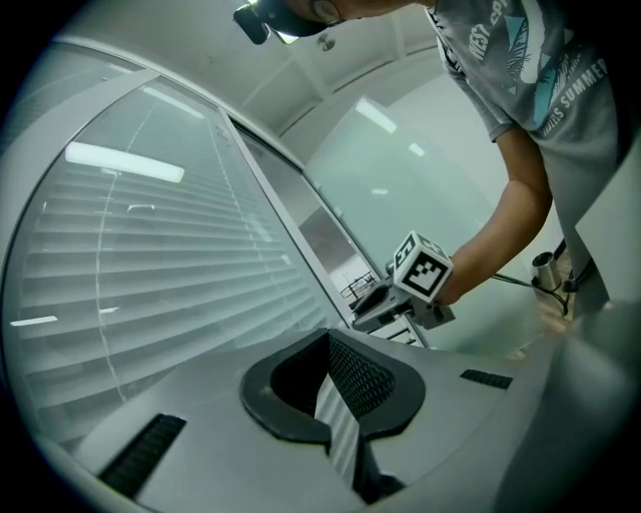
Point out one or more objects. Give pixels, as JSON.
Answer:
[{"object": "blinds", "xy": [150, 271]}]

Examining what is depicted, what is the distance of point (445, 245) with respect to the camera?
982mm

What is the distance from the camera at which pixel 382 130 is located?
3.422 feet

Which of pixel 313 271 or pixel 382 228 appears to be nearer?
pixel 313 271

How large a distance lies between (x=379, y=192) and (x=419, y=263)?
120.4 cm

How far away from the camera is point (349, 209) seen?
1379 mm

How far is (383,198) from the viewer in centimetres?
118.5

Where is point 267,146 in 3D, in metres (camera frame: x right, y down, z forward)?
(-0.465, -0.940, 1.097)

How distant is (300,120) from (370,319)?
322.2 cm

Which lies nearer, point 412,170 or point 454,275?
point 454,275

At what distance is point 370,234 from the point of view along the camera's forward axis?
1.309m

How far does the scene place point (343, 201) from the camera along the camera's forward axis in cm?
139.5

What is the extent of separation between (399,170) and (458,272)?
121.3 cm

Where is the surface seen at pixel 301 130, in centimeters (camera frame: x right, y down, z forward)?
(-34.5, -216.7, 216.8)

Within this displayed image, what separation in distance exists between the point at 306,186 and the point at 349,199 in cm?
56.5

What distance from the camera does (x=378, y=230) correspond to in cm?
126.1

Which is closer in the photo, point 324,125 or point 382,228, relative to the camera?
point 382,228

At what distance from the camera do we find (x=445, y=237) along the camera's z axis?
96.9 cm
